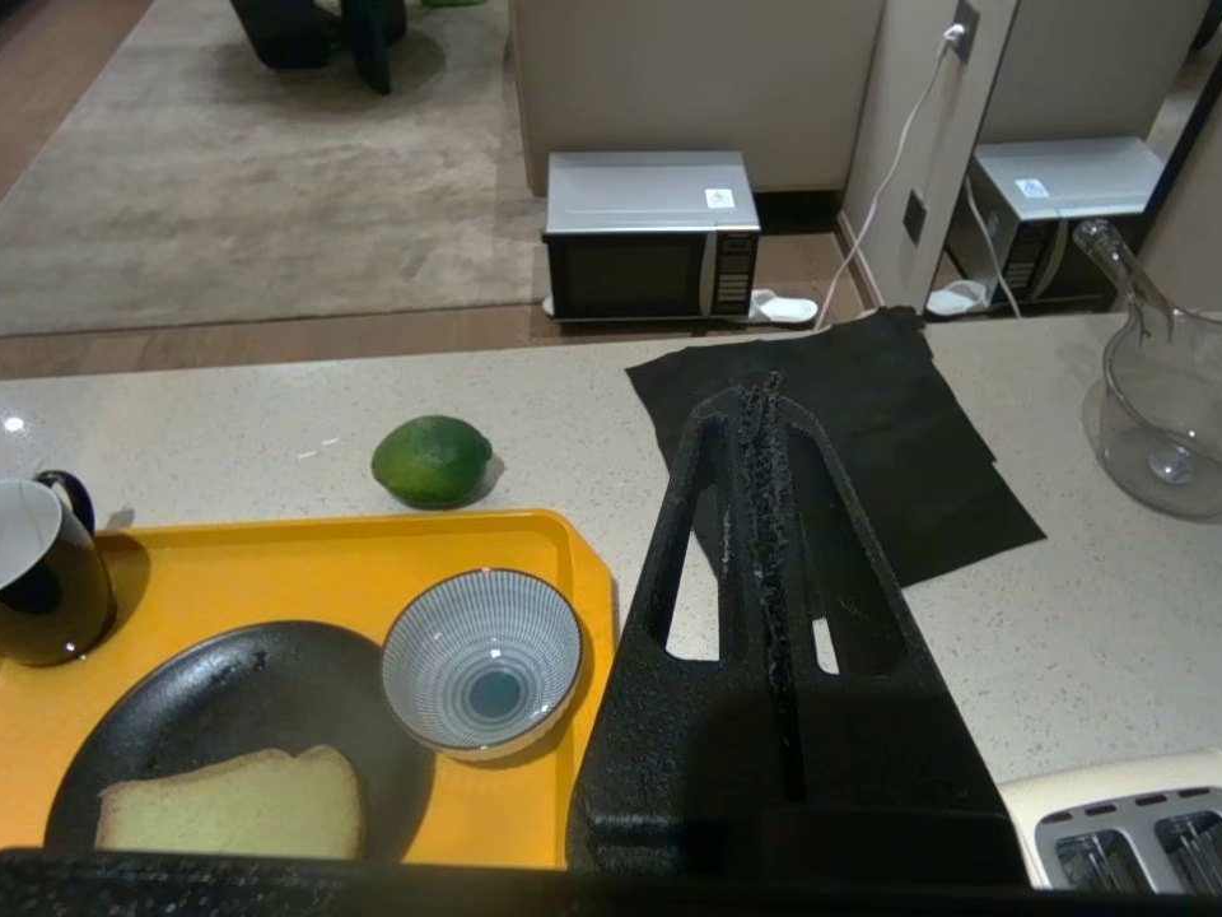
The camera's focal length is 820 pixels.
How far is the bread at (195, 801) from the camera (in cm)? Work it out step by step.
Real span ≈ 14.0 cm
Endpoints: (101, 801), (360, 801)
Span in the image = 360 - 101 = 259 px
Depth = focal length · real span / span in the image = 820 · 14.0 / 259 = 44.3 cm
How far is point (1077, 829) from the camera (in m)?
0.32
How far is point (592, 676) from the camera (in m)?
0.50
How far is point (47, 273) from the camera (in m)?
2.06
